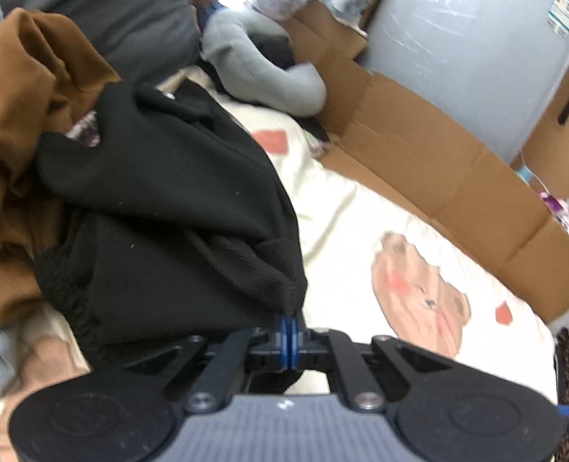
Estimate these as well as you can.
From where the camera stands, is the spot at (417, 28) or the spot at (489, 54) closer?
Should be the spot at (489, 54).
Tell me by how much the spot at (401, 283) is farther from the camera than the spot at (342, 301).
By about 5.0 cm.
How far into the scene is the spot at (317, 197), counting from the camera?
43.2 cm or so.
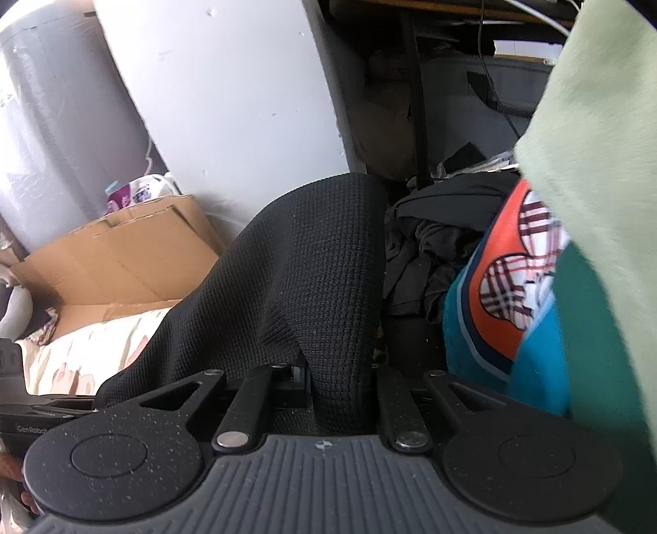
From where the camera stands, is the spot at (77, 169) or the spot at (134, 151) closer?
Should be the spot at (77, 169).
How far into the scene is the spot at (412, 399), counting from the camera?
7.2 cm or so.
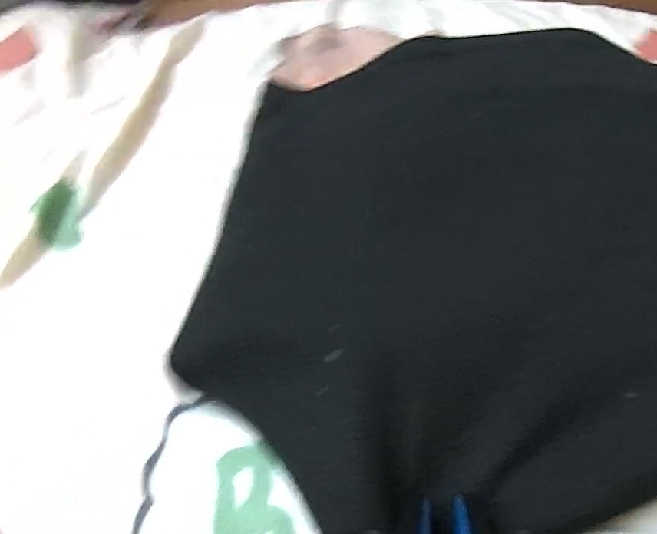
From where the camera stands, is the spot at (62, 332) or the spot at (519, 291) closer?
Should be the spot at (519, 291).
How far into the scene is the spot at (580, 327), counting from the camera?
17.7 cm or so.
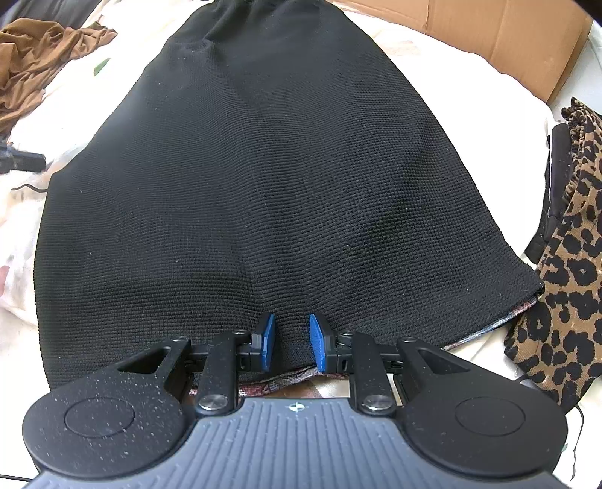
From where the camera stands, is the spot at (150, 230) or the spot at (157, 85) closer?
Should be the spot at (150, 230).
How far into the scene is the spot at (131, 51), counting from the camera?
37.8 cm or so.
